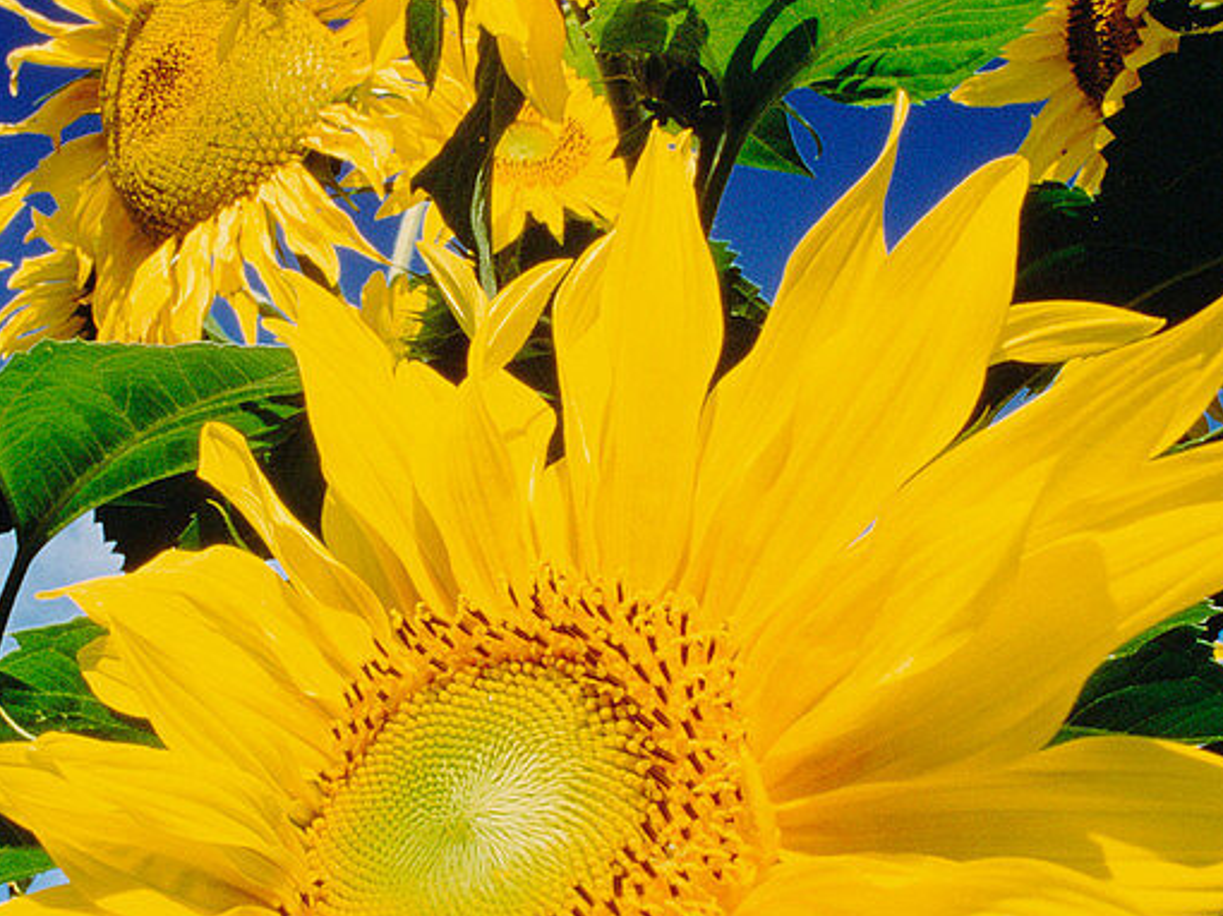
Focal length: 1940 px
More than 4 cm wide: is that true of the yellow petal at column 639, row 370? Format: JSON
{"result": false}
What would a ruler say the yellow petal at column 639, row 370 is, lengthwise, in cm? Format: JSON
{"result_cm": 7.0}
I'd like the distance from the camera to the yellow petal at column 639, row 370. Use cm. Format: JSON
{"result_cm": 31.0}
